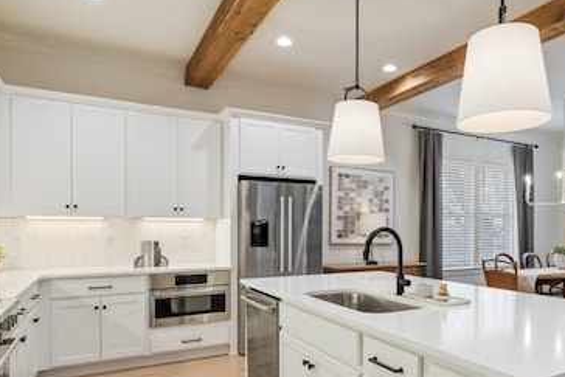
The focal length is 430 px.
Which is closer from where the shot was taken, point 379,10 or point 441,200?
point 379,10

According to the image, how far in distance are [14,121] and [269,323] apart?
2.91 m

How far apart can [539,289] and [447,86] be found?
269 centimetres

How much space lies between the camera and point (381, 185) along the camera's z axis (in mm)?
5924

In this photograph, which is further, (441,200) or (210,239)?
(441,200)

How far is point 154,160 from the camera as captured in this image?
4518mm

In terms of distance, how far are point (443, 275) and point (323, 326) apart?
463 centimetres

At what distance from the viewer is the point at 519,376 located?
100 centimetres

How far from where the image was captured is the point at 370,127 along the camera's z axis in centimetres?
272

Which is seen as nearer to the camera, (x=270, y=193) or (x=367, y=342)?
(x=367, y=342)

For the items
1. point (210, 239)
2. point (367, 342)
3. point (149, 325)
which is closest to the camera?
point (367, 342)

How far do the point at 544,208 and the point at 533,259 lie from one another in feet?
5.10

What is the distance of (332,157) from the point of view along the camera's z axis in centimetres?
287

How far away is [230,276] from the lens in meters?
4.45

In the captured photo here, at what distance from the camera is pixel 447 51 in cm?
425

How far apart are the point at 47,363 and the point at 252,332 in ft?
6.37

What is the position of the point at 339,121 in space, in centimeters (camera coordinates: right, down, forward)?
(37, -41, 280)

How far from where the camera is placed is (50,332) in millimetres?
3788

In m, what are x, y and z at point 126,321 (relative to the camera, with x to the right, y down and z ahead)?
(-1.38, 1.22, 4.02)

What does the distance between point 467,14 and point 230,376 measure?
3633 millimetres

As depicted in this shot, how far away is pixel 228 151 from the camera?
4.60m

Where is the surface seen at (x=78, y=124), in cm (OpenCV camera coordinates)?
(-179, -54, 428)

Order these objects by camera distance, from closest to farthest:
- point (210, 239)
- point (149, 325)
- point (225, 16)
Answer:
point (225, 16), point (149, 325), point (210, 239)
